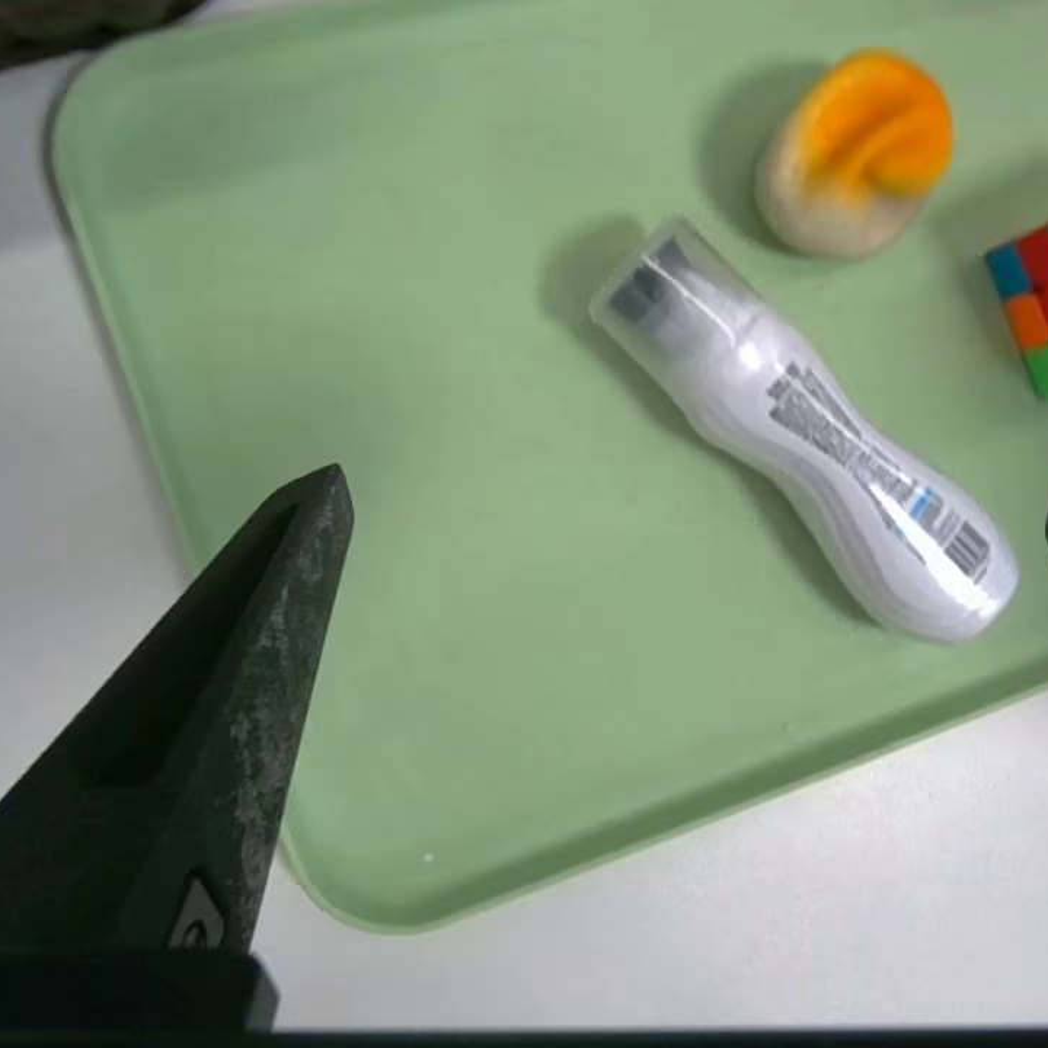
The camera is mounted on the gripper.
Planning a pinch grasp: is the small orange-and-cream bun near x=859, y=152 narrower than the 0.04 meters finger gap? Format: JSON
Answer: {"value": false}
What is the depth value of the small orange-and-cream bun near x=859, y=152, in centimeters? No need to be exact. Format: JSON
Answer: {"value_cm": 27}
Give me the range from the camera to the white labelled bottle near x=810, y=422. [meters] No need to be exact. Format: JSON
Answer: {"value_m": 0.27}
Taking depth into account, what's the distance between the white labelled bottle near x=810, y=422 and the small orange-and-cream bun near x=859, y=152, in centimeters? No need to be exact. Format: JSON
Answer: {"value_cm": 8}
